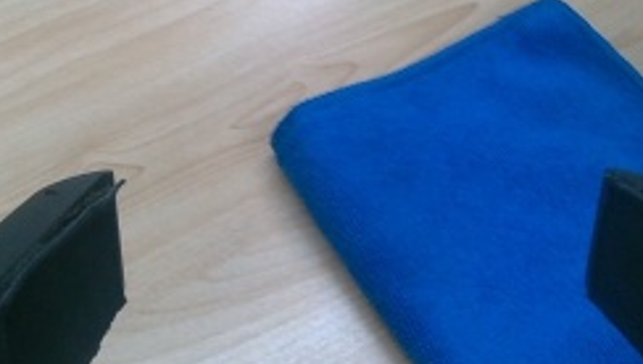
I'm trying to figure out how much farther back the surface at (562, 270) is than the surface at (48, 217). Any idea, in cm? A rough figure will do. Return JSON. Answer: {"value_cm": 12}
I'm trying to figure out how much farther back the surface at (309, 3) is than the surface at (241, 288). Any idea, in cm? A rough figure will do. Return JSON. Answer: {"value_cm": 7}
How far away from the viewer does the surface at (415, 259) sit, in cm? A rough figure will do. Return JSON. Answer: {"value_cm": 20}
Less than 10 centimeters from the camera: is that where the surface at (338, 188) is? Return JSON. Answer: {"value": false}
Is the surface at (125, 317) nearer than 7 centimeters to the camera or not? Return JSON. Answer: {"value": false}
